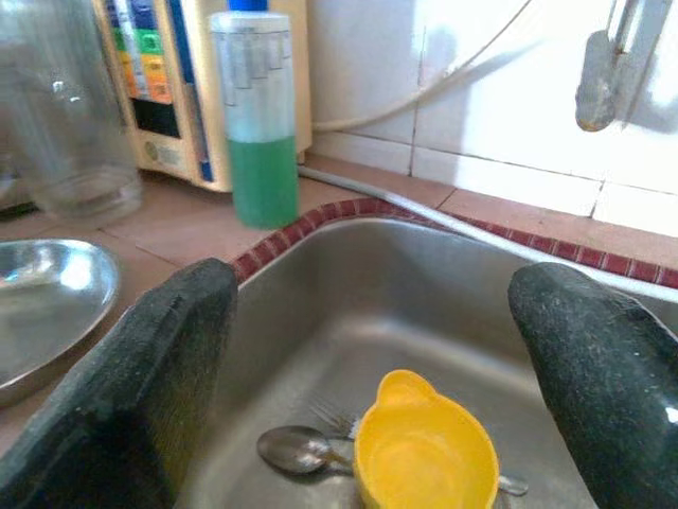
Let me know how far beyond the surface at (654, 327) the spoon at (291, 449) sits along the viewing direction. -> Something like 0.311 metres.
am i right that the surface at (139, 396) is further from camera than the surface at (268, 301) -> no
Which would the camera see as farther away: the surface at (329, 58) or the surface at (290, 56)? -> The surface at (329, 58) is farther.
